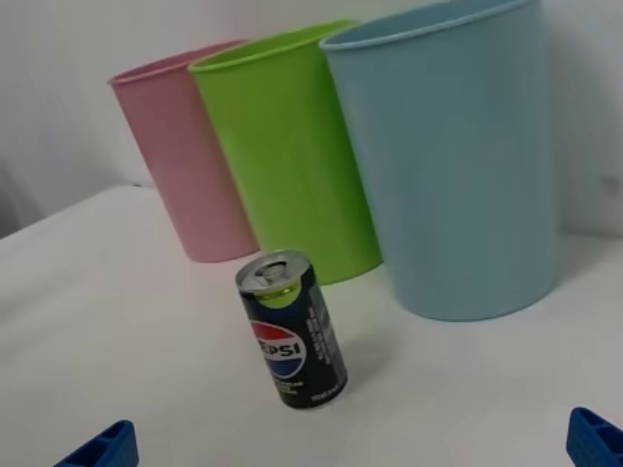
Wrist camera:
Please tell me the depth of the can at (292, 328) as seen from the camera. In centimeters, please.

38.1 centimeters

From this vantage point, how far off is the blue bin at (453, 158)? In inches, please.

15.9 inches

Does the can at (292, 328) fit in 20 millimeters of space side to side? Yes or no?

no

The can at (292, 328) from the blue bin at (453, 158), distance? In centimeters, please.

16.0 centimeters

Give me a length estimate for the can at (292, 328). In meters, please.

0.112 meters

